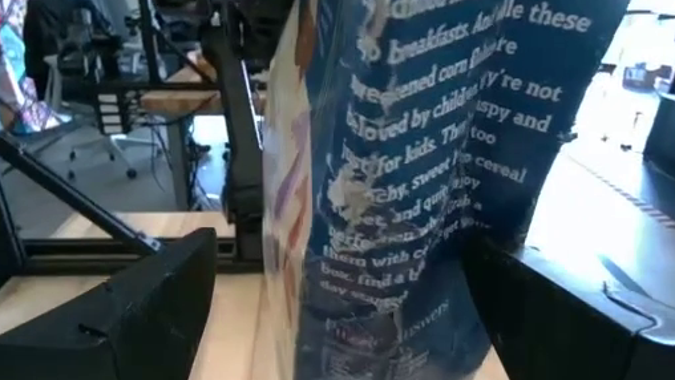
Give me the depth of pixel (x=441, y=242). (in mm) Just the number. 102
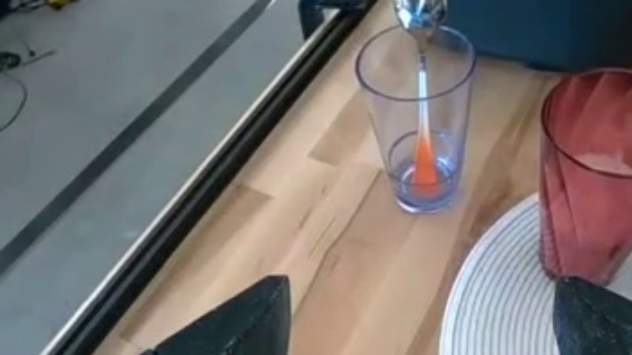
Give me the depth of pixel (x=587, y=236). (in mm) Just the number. 366
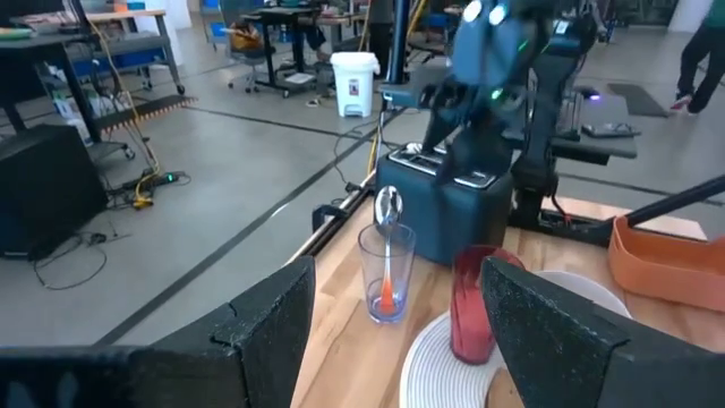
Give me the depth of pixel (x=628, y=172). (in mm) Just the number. 2753
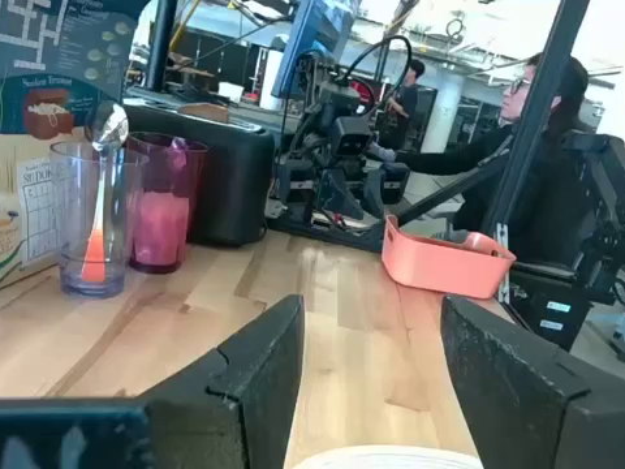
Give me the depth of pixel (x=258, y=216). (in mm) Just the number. 655
